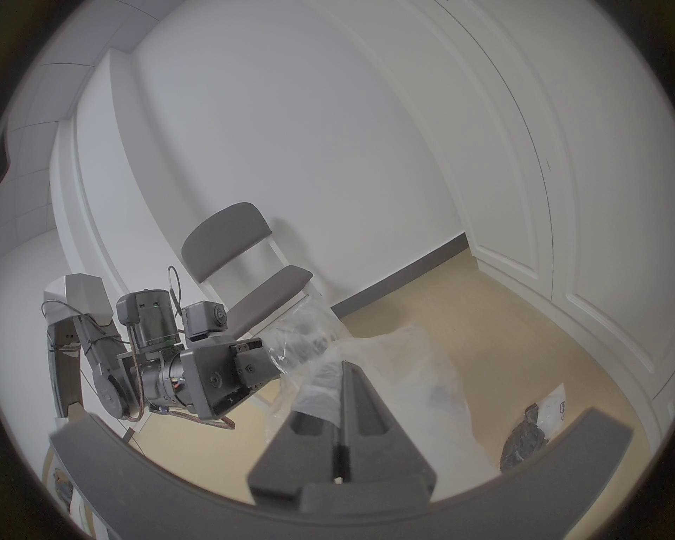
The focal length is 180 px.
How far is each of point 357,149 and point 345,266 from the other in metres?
0.553

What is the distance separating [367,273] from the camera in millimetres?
919

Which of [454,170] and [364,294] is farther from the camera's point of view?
[364,294]

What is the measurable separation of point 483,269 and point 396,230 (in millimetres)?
427

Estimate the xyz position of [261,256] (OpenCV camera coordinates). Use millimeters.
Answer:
(-391, -70, 894)

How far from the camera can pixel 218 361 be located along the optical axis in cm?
10.6

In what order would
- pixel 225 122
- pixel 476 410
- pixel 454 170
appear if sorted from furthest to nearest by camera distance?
pixel 225 122 > pixel 454 170 > pixel 476 410

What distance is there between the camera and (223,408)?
92mm

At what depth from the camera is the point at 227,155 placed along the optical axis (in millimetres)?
711

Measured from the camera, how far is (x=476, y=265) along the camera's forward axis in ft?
2.334

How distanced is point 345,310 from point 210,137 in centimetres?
117.3

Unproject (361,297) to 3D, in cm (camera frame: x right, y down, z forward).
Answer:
(13.3, 15.1, 96.7)

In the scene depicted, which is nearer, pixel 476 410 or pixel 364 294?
pixel 476 410

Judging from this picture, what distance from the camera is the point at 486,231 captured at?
1.598 ft

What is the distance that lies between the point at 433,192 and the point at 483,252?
14.63 inches

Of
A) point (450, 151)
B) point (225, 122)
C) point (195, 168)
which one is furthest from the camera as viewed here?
point (195, 168)

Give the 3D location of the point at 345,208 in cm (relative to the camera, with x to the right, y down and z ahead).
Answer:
(4.0, -28.0, 80.6)

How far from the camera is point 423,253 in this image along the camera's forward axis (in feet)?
2.853

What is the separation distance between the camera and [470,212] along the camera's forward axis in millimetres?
525

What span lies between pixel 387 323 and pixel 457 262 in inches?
18.55

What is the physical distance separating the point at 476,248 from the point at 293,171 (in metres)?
0.833

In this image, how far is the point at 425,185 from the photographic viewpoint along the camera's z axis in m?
0.750

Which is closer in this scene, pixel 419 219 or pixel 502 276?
pixel 502 276
